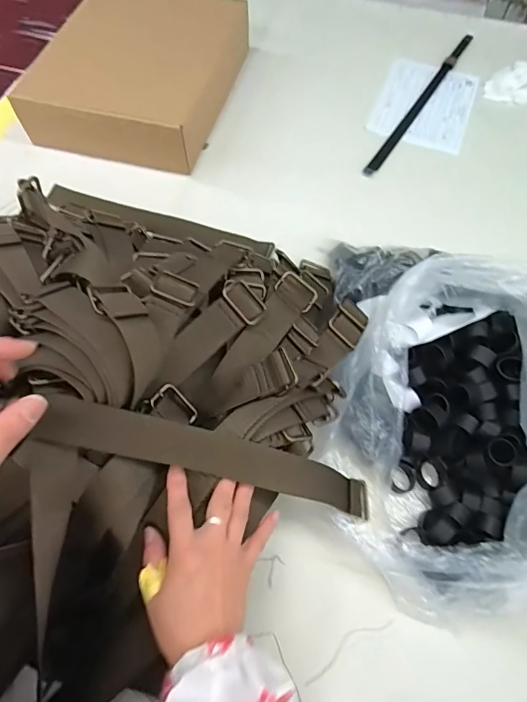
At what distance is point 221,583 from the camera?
30.7 centimetres

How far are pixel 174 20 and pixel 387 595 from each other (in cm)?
87.0

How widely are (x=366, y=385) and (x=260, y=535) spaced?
7.05 inches

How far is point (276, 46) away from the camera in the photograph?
77.3 centimetres

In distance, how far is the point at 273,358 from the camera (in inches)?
15.52

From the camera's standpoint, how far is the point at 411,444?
0.437 m

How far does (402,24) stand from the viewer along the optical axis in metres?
0.763

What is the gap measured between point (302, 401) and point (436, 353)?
6.57 inches

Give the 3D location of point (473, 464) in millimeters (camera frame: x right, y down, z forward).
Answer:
(216, 117, 442)

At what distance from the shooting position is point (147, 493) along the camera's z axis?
35.2 cm

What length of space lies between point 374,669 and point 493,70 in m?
0.944

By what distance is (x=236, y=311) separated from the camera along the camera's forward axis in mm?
409

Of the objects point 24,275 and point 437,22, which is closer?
point 24,275

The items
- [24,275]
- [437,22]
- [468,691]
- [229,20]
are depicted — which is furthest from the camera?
[437,22]

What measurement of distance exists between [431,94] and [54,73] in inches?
24.30

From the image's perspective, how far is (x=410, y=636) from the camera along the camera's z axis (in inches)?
15.74

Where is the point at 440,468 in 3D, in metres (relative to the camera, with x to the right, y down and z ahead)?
(0.186, 0.123, 0.451)

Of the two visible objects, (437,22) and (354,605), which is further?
(437,22)

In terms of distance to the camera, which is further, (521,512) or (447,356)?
(447,356)

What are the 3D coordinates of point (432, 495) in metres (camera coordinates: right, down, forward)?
(0.172, 0.147, 0.437)

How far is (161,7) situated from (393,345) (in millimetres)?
669

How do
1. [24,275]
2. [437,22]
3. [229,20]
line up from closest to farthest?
[24,275] < [229,20] < [437,22]

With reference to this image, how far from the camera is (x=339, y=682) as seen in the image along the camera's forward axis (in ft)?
1.259
